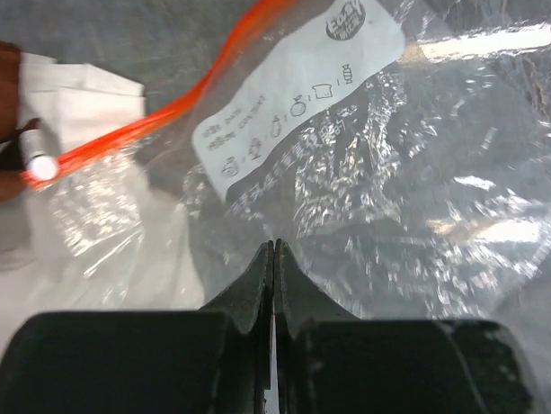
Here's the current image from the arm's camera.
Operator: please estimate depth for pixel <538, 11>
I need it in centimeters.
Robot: 19.3cm
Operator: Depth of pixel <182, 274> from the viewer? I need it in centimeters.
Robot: 28.4cm
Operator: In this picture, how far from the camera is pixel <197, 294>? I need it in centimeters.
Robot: 28.6cm
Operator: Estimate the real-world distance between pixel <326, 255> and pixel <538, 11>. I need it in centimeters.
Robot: 19.0cm
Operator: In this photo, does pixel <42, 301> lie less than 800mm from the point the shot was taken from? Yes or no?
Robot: yes
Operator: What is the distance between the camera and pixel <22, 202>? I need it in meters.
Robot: 0.283m
